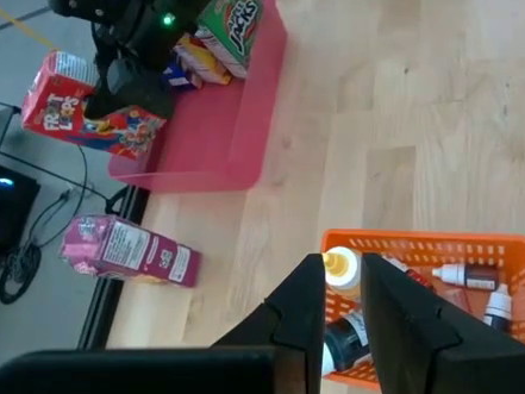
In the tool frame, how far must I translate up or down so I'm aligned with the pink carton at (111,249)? 10.2cm down
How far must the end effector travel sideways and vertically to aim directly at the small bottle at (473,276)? 11.9cm to the right, 10.1cm down
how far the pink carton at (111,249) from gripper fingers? About 29.2cm
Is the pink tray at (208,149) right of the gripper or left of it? Left
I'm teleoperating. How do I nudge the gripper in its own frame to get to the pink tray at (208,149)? 13.4cm to the left, 5.4cm down, 39.4cm forward
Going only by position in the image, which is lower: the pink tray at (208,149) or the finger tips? The finger tips
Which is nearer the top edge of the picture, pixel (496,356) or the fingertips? The fingertips
